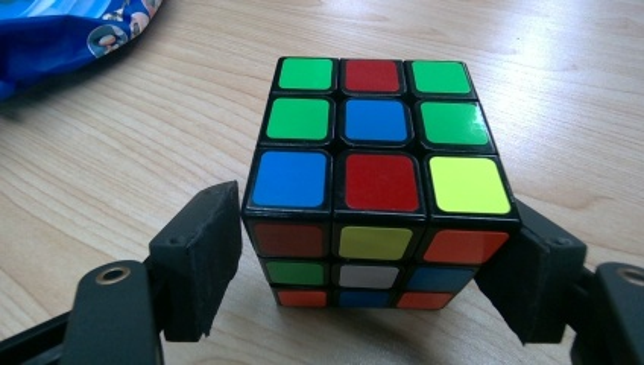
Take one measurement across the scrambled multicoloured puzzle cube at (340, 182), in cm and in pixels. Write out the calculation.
True size ~ 5.1 cm
Edge pixels: (248, 181), (508, 185)
Size in pixels = sqrt((508 - 248)**2 + (185 - 181)**2) = 260 px
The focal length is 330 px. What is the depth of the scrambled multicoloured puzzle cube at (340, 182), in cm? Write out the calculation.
Distance from the camera = focal length * true size / size in pixels = 330 * 5.1 / 260 = 6.5 cm
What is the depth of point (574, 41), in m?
0.21
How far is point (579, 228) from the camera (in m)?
0.13
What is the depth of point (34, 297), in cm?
11.2
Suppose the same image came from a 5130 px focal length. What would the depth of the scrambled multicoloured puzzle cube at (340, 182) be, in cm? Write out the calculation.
Distance from the camera = focal length * true size / size in pixels = 5130 * 5.1 / 260 = 100.6 cm
